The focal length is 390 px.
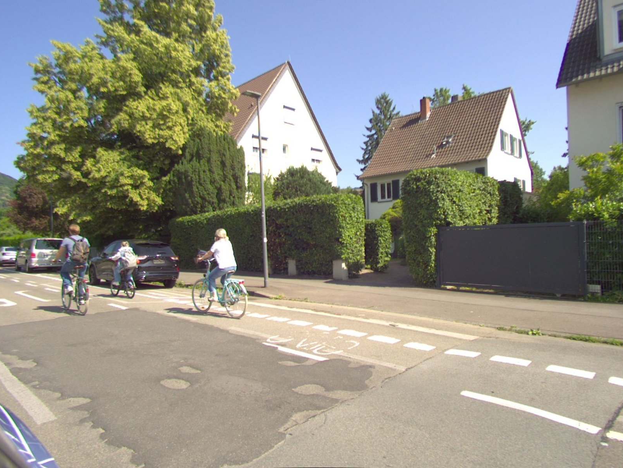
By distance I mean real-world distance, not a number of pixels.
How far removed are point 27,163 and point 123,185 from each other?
5.44m

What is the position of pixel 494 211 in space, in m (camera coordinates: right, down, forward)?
(5.99, -0.71, 12.53)

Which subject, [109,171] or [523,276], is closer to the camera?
[523,276]

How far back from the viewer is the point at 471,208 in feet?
37.1

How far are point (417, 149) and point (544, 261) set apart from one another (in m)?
19.2

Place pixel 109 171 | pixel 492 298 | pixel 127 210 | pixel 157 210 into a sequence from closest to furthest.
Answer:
pixel 492 298, pixel 109 171, pixel 157 210, pixel 127 210

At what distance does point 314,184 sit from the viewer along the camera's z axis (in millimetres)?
25218

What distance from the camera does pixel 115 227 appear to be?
23.4 metres

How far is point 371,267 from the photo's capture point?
1495cm

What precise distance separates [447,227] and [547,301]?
313cm

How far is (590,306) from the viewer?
23.3 feet

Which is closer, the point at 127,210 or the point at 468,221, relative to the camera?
the point at 468,221

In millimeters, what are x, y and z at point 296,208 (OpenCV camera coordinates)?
(-545, -883, 13911)

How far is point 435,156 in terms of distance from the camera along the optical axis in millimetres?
25053

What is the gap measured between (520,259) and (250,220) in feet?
33.0

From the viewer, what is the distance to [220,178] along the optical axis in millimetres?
20028

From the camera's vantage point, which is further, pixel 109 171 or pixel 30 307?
pixel 109 171

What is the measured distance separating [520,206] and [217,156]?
1413 cm

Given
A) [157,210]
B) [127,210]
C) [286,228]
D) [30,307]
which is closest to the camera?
[30,307]

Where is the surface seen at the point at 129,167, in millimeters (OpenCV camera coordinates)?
(-9329, -3300, 20218)

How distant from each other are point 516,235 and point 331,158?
2697 cm

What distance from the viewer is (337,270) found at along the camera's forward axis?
511 inches

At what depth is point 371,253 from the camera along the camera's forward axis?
593 inches
